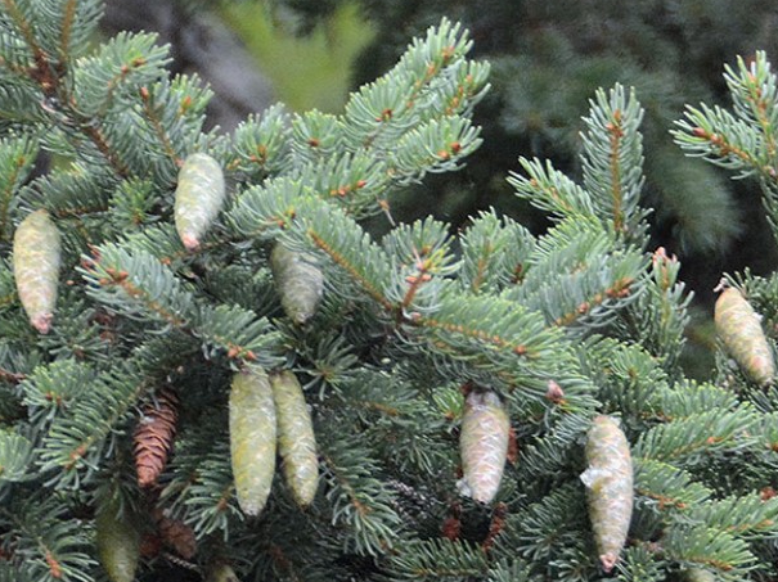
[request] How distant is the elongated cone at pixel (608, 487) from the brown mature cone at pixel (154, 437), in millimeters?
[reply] It's about 146 millimeters.
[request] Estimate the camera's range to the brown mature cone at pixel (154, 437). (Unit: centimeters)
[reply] It's roughly 73 centimeters from the lens.
